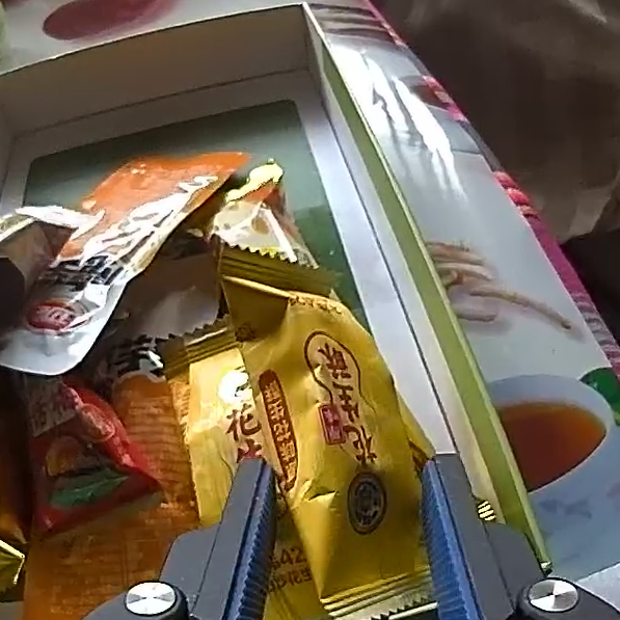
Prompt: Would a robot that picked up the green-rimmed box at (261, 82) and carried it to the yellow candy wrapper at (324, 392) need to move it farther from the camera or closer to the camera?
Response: closer

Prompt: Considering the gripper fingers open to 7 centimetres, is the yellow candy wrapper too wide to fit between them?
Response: No

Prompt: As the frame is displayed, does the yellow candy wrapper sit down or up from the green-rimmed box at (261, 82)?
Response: down

